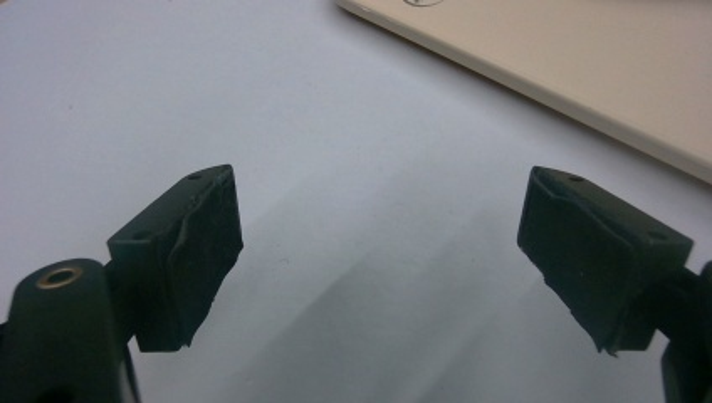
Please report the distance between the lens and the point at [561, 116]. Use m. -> 0.152 m from the camera.
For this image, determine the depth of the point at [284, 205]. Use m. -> The point at [284, 205] sits about 0.145 m away.
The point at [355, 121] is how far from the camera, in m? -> 0.166 m, roughly.
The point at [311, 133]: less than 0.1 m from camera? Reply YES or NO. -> NO
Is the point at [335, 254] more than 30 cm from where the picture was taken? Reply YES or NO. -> NO
